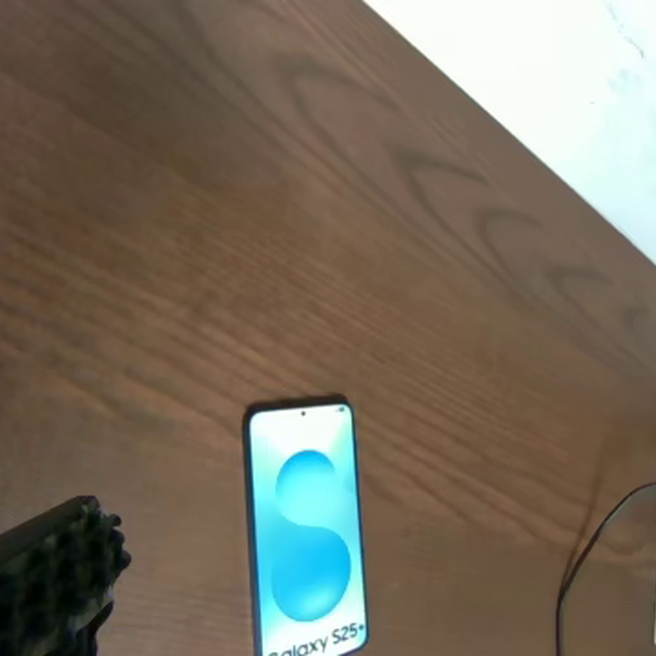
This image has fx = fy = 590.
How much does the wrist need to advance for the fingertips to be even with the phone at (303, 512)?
Approximately 8.0 in.
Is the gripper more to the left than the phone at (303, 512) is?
No.
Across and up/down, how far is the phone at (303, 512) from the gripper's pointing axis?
Left: 2.4 in and down: 7.3 in.
